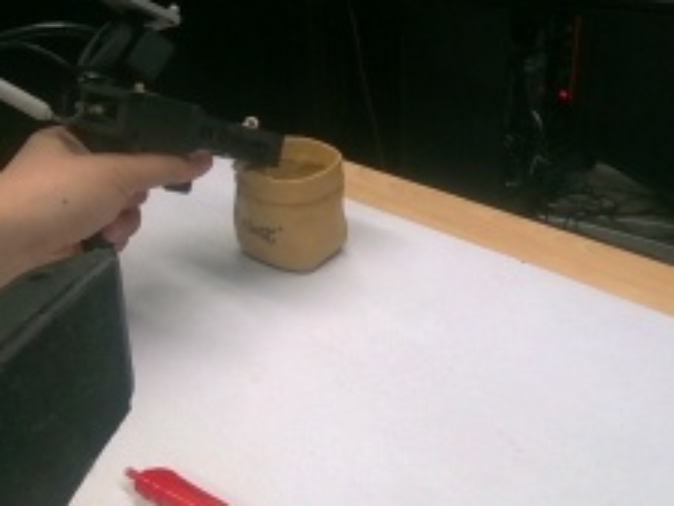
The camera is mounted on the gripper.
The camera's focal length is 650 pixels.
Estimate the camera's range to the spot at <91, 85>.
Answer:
371 mm.
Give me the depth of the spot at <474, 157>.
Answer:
1681 mm.
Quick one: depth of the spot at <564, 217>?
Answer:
1960 mm.
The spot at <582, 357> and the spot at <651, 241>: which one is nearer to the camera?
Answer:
The spot at <582, 357>.
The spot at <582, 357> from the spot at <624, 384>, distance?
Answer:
29 mm.
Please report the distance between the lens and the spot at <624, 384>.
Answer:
356 mm.
